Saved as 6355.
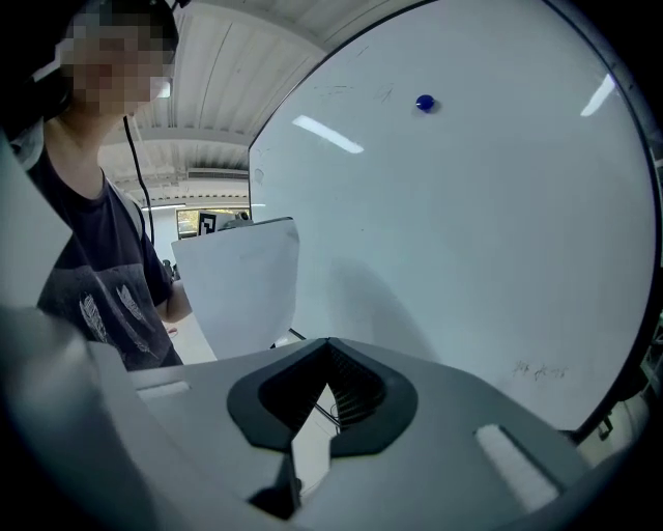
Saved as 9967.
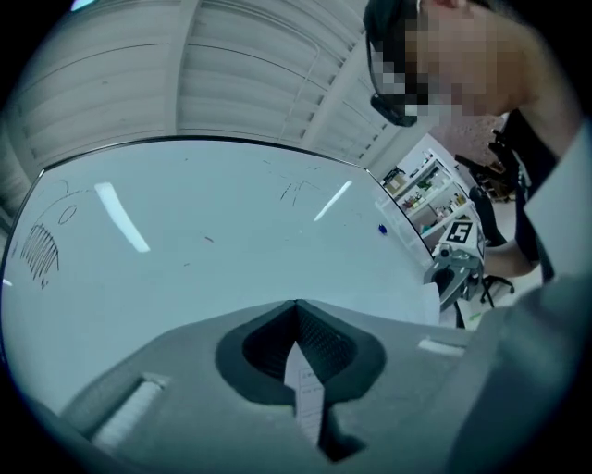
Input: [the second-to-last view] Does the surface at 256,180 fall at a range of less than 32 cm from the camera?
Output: No.
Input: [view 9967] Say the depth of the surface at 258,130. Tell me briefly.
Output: Close to 132.3 cm.
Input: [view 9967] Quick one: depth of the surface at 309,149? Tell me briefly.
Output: Roughly 169.0 cm from the viewpoint.
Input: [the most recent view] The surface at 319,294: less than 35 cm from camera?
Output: Yes.
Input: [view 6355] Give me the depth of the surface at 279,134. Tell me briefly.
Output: About 46.3 cm.
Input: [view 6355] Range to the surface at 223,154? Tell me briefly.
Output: Its depth is about 206.4 cm.
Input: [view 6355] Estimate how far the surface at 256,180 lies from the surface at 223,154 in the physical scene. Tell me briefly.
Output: Looks like 260.2 cm.
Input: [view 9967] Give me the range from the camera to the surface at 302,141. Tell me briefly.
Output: It's roughly 164.7 cm from the lens.
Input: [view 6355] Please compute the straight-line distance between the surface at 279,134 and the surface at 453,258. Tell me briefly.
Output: They're about 65.6 cm apart.
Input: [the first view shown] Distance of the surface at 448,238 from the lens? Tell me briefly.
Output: Estimated at 19.0 cm.
